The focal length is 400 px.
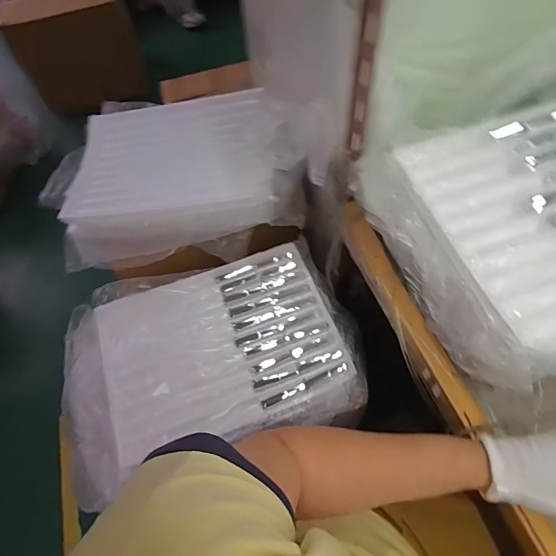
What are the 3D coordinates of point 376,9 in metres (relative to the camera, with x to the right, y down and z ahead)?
(0.098, -0.269, 0.396)

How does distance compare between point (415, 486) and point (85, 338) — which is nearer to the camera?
point (415, 486)

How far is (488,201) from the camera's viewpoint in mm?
509

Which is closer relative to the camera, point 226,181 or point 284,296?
point 284,296

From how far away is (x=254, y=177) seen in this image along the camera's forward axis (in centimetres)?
103.9

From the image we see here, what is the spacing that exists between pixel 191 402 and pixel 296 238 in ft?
1.241

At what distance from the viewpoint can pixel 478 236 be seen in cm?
48.5

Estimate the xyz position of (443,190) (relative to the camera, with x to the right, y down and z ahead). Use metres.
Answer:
(0.214, -0.113, 0.512)

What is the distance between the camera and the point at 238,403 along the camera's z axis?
2.213ft

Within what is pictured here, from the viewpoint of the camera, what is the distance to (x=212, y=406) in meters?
0.671

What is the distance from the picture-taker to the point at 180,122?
0.910 meters

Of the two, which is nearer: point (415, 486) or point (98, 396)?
point (415, 486)

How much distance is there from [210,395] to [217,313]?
0.158 meters

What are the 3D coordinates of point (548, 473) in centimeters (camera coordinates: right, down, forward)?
(22.2, 16.0, 32.5)

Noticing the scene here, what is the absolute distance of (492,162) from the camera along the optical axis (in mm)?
531

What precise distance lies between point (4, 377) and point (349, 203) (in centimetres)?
142.8

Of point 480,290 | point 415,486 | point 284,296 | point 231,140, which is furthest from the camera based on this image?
point 231,140

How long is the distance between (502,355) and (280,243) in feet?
1.645

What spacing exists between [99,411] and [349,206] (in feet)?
1.829

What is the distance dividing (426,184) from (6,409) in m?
1.582

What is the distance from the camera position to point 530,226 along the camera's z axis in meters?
0.491

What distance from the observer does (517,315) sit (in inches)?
16.84

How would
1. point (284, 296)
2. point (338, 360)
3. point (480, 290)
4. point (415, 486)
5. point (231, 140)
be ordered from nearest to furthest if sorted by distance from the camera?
1. point (415, 486)
2. point (480, 290)
3. point (338, 360)
4. point (284, 296)
5. point (231, 140)
